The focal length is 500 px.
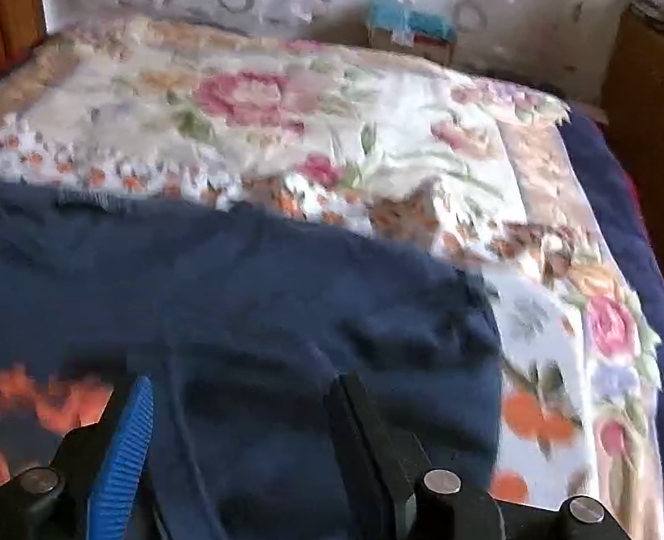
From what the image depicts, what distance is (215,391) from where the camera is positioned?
0.206m

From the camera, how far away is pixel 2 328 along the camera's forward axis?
214 millimetres

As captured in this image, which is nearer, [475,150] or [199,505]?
[199,505]

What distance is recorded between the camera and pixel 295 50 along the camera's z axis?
3.873ft

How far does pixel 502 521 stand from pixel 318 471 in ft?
0.434

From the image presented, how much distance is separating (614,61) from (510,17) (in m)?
0.473

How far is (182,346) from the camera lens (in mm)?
224

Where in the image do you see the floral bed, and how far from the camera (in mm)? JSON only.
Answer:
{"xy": [325, 129], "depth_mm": 915}

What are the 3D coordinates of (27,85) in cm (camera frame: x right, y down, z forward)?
(-64.1, -40.2, 89.0)

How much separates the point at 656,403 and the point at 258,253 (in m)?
0.550

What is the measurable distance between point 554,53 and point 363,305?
1.880 m

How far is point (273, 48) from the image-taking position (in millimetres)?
1180

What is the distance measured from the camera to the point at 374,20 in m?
1.616

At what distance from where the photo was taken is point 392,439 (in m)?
0.091

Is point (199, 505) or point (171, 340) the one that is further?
point (171, 340)

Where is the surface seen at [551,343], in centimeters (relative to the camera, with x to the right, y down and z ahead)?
(12.1, 4.0, 25.6)

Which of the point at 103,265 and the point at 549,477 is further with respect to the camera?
the point at 103,265

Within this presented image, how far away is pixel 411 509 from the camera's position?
7.3 centimetres
